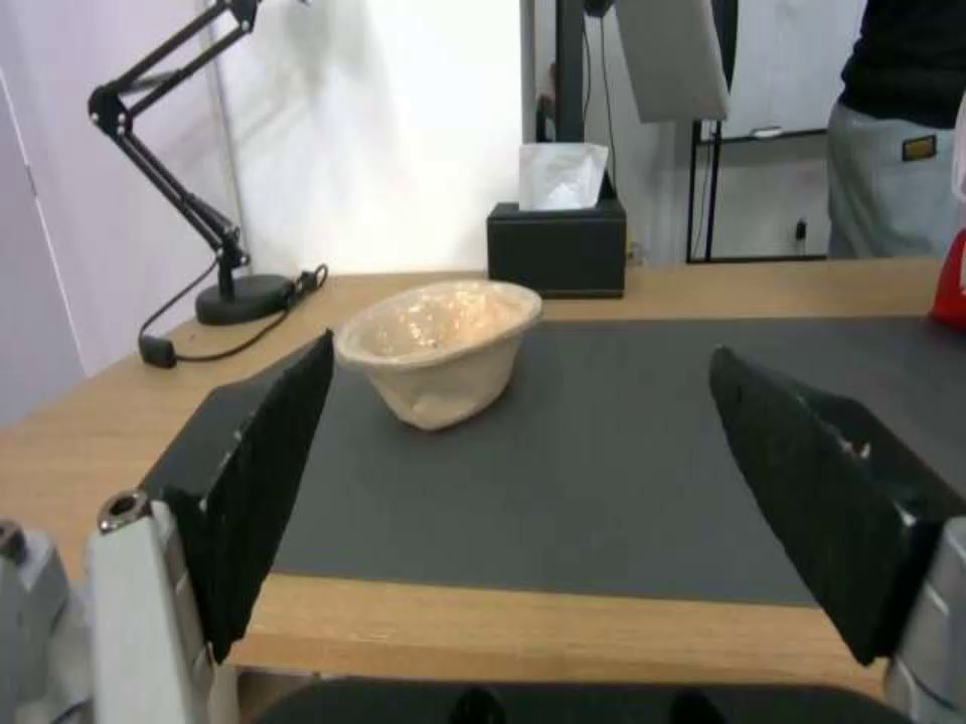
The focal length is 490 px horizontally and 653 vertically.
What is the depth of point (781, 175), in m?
2.65
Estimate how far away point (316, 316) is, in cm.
74.8
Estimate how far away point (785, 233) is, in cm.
273.5
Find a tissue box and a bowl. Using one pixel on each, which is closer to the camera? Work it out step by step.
Tissue box: at (569, 254), depth ~ 71.4 cm
Bowl: at (461, 368), depth ~ 42.2 cm
Depths: 42.2 < 71.4
Closer to the camera: bowl
